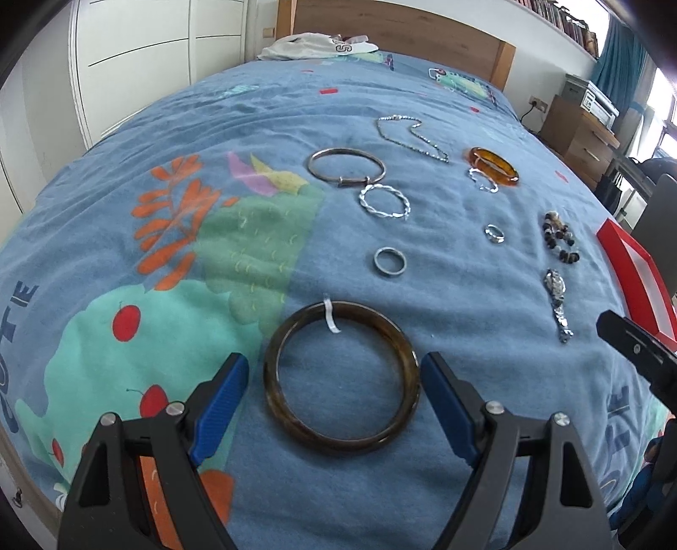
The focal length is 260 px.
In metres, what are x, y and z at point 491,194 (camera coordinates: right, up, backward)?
(0.163, 0.094, -0.223)

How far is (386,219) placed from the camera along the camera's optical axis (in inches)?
7.02

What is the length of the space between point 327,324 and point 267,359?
35 mm

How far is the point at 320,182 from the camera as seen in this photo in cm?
19.5

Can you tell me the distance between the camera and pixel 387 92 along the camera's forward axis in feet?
1.458

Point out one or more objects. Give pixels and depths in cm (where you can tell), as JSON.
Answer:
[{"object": "twisted silver bracelet", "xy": [385, 201]}, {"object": "blue bedspread", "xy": [126, 127]}, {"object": "plain silver ring", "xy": [389, 261]}, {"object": "silver bangle", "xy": [346, 167]}, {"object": "dark brown bangle", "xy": [342, 378]}, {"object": "white tag", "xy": [329, 314], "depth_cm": 13.1}]

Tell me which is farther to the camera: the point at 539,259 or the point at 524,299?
the point at 539,259

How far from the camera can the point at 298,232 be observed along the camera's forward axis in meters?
0.161

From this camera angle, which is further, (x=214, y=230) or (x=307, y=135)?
(x=307, y=135)

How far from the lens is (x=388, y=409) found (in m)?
0.107

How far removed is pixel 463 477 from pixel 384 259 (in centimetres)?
13.0

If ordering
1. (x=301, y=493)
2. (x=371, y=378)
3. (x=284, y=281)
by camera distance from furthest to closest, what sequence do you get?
(x=284, y=281)
(x=371, y=378)
(x=301, y=493)

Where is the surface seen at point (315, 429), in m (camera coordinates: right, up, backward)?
(-0.009, -0.062, -0.099)

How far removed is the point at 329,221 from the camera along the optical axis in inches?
6.66

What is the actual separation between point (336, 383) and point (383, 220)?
11.7 cm

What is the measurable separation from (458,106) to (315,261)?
2.438 feet

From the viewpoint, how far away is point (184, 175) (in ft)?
0.618

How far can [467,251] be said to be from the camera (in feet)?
0.561
